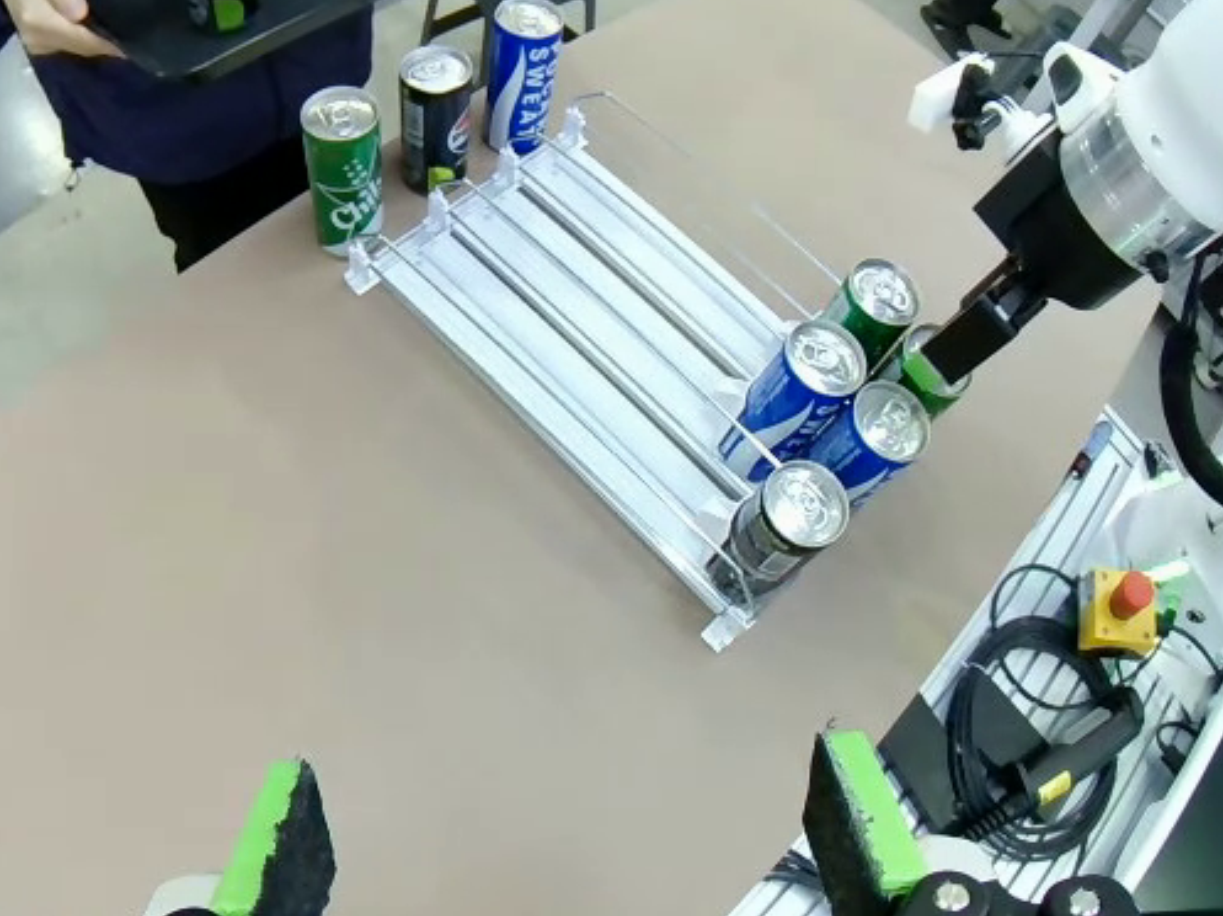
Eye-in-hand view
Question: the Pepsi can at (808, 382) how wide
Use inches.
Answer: 1.9 inches.

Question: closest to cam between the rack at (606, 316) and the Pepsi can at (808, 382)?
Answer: The Pepsi can.

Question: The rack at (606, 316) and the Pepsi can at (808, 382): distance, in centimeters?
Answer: 20.2 centimeters.

